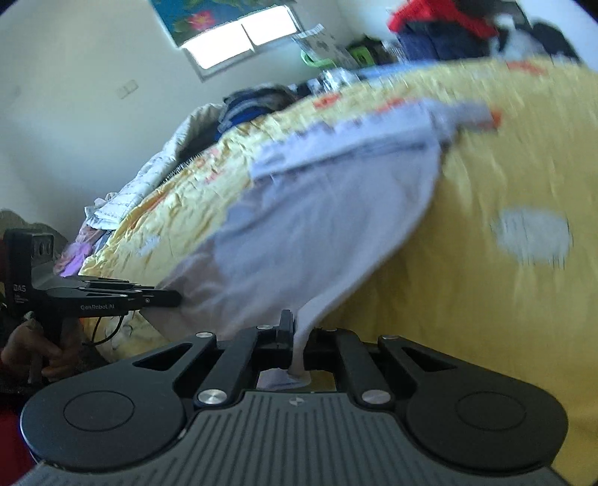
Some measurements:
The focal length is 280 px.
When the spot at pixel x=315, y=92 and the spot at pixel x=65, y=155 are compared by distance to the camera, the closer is the spot at pixel x=315, y=92.
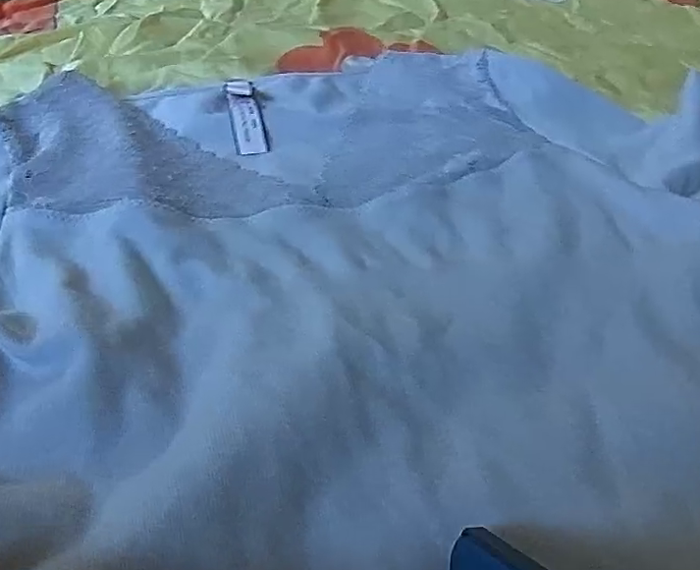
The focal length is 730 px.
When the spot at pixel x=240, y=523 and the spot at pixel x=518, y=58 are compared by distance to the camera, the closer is the spot at pixel x=240, y=523.
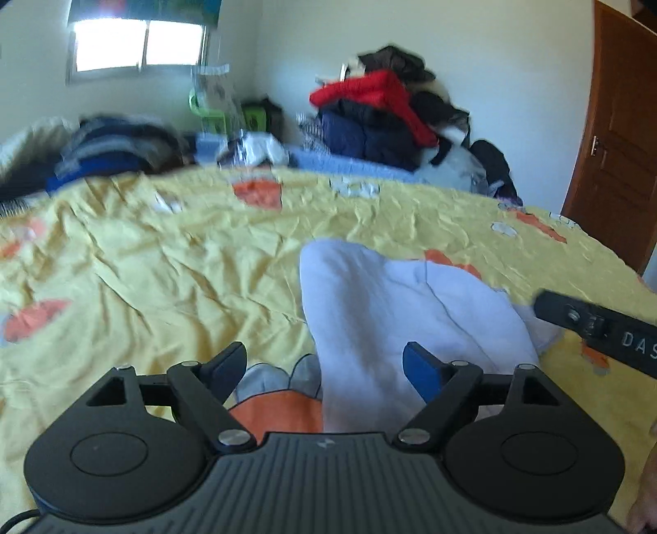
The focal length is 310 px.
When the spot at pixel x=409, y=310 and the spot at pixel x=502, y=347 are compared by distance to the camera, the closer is the spot at pixel x=502, y=347.
